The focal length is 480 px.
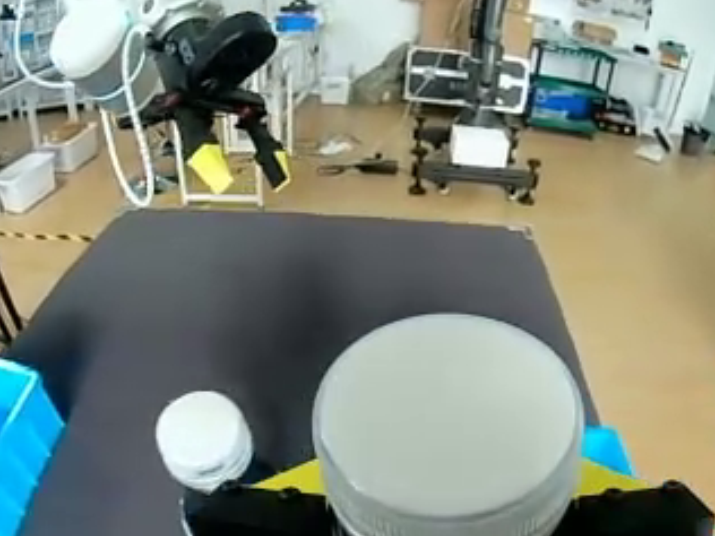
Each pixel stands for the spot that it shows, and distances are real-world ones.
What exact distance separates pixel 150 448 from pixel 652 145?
4.046 metres

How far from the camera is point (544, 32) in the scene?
11.469ft

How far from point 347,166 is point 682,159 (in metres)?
2.743

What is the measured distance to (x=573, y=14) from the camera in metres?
3.408

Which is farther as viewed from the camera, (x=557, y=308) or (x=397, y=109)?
(x=397, y=109)

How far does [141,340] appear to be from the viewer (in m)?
0.506

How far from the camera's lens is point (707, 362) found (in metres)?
1.444

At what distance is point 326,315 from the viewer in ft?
1.802

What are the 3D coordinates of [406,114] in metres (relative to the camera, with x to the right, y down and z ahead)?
(0.338, -1.179, 3.538)

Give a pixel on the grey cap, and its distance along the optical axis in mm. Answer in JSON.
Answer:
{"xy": [449, 442], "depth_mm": 58}

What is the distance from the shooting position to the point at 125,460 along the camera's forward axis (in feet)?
1.239

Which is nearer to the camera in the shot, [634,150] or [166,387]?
[166,387]

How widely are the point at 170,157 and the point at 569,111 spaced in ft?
9.975

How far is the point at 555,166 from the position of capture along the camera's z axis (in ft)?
9.483

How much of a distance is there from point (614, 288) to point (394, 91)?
2.576 meters

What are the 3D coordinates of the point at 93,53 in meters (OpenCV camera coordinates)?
(-0.313, -0.235, 0.444)

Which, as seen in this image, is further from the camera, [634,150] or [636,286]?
[634,150]

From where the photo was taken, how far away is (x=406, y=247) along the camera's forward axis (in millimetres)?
666
